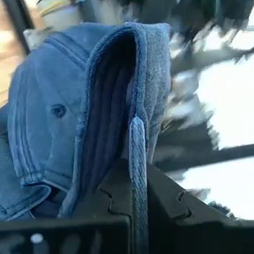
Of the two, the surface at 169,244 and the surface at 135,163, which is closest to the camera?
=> the surface at 169,244
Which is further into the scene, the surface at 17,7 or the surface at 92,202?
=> the surface at 17,7
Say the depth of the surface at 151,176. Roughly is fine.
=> 9 cm
